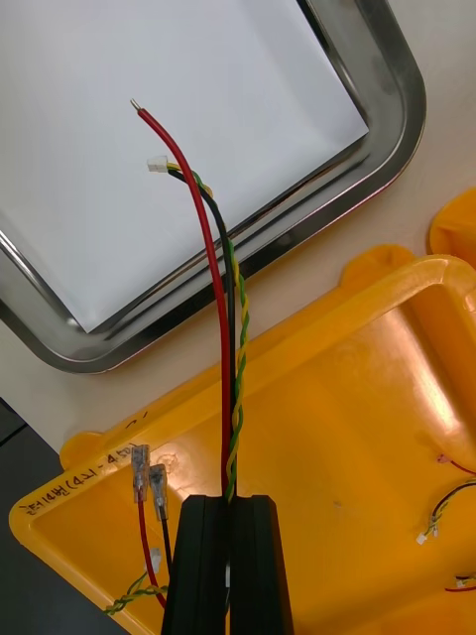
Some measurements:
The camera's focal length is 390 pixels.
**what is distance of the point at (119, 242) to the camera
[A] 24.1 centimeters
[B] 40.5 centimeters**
A

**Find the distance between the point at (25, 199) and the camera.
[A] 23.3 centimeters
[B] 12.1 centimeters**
A

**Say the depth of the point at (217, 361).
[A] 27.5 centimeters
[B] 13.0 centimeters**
A

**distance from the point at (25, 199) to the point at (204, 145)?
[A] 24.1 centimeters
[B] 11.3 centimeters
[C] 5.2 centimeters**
B

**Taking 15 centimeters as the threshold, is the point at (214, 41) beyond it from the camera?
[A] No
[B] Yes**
B

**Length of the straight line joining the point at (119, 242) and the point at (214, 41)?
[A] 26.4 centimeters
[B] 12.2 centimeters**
B

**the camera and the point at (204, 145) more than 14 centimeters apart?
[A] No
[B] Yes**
B

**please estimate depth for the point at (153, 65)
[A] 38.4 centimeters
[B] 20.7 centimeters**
B

